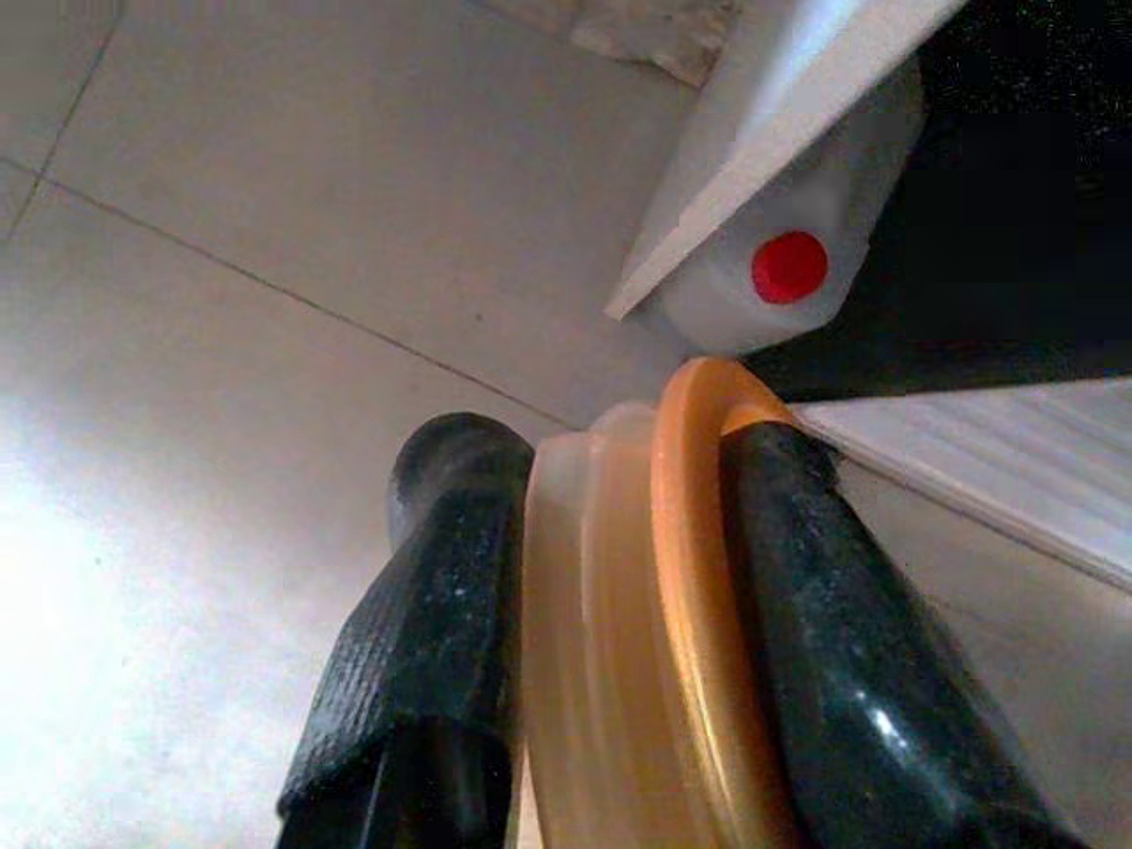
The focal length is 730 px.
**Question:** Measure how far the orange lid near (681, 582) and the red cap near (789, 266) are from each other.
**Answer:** 40.9 cm

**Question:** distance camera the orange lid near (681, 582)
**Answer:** 6.9 cm

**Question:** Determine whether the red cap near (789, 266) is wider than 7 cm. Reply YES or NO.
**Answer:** NO

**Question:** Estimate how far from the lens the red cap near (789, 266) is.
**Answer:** 44.3 cm

